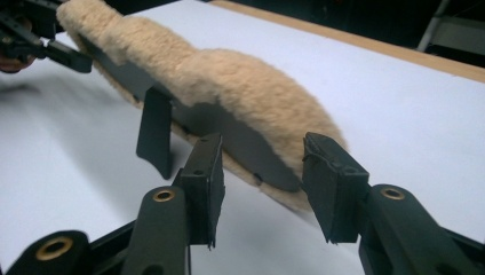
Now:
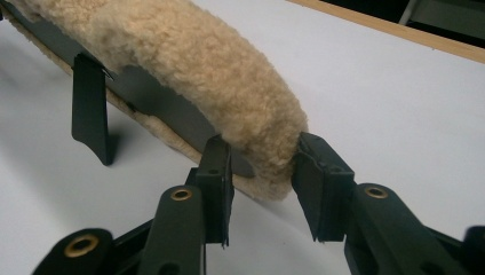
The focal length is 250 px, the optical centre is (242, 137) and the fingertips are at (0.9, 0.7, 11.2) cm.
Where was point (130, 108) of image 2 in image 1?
[184, 130]
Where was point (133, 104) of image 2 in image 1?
[187, 128]
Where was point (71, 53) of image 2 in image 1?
[143, 87]
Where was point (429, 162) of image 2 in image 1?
[455, 180]
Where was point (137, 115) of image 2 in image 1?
[190, 136]
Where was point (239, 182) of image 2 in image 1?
[284, 196]
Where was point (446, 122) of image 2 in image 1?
[470, 144]
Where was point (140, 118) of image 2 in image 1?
[192, 139]
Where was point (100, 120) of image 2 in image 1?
[164, 142]
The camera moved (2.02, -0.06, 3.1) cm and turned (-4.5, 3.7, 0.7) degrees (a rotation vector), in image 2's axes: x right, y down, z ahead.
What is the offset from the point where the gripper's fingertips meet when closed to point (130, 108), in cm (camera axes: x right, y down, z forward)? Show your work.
Match in image 1: (184, 130)
Lens distortion: small
With the camera's turn undone = (184, 130) rotated by (4.5, -3.7, -0.7) degrees = (166, 111)
Parallax in x = 166 − 130 = 36 px
Pixels from centre = 166 − 242 = -76 px
Depth = (focal length × move right − pixels from centre × move ahead) ÷ parallax = (250 × 2.02 − (-76) × 3.1) ÷ 36 = (505 − (-235.6)) ÷ 36 = 740.6 ÷ 36 = 20.6 cm
Right of the camera = (x − centre x) × depth ÷ focal length = (130 − 242) × 20.6 ÷ 250 = -9.2 cm
Down from the camera = (y − centre y) × depth ÷ focal length = (108 − 137) × 20.6 ÷ 250 = -2.4 cm
Offset = (right, down, depth) − fingertips = (-9.2, -2.4, 20.6) − (0.9, 0.7, 11.2) = (-10.1, -3.1, 9.4) cm
Would closing now pinch that exact spot? no
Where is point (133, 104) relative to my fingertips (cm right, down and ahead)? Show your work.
Match in image 1: (187, 128)
Lens distortion: small
With the camera's turn undone = (187, 128) rotated by (4.5, -3.7, -0.7) degrees = (169, 109)
Parallax in x = 169 − 133 = 36 px
Pixels from centre = 169 − 242 = -73 px
Depth = (focal length × move right − pixels from centre × move ahead) ÷ parallax = (250 × 2.02 − (-73) × 3.1) ÷ 36 = (505 − (-226.3)) ÷ 36 = 731.3 ÷ 36 = 20.3 cm
Right of the camera = (x − centre x) × depth ÷ focal length = (133 − 242) × 20.3 ÷ 250 = -8.9 cm
Down from the camera = (y − centre y) × depth ÷ focal length = (104 − 137) × 20.3 ÷ 250 = -2.7 cm
Offset = (right, down, depth) − fingertips = (-8.9, -2.7, 20.3) − (0.9, 0.7, 11.2) = (-9.8, -3.4, 9.1) cm
Would closing now pinch that exact spot? no
